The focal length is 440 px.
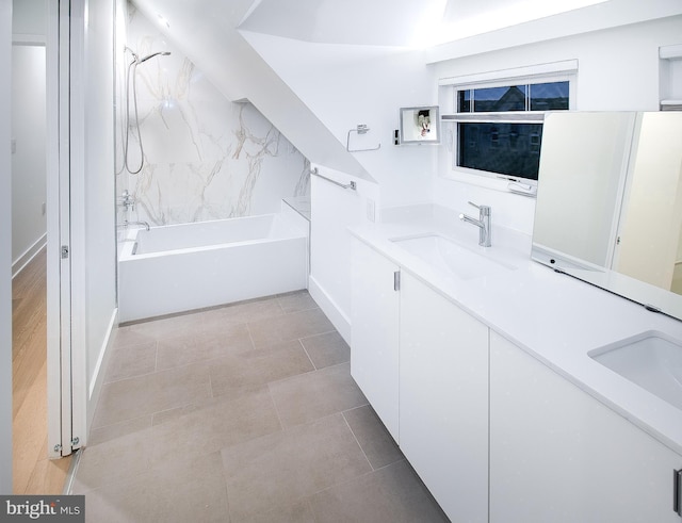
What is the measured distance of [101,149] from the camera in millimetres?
2568

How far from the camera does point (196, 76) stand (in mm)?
4141

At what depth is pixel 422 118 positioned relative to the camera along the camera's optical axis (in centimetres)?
228

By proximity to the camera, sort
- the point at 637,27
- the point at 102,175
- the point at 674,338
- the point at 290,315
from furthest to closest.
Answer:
the point at 290,315, the point at 102,175, the point at 637,27, the point at 674,338

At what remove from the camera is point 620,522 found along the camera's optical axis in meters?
0.86

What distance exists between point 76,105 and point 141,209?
2.53 metres

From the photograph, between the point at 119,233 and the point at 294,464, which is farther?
the point at 119,233

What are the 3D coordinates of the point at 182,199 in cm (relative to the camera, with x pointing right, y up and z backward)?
(-156, 61, -432)

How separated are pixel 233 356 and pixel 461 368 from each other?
1810 mm

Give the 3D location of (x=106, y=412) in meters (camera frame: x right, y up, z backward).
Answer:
(-1.20, -0.77, -2.25)

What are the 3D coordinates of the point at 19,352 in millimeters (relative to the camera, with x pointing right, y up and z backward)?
(-1749, -493, -2393)

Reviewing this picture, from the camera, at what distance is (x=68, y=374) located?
195 centimetres

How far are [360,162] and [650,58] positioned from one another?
130 cm

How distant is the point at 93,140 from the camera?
224 centimetres

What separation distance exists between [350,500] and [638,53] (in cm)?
183

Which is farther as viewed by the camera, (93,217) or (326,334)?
(326,334)

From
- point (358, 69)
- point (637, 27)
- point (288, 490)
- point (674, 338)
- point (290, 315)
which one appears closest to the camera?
point (674, 338)

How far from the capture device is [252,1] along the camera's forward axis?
175 cm

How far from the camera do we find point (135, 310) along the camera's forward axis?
10.9 feet

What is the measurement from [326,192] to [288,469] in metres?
1.89

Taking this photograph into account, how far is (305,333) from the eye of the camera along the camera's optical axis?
3084mm

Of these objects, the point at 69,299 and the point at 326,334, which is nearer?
the point at 69,299

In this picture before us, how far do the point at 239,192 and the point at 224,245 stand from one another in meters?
1.12
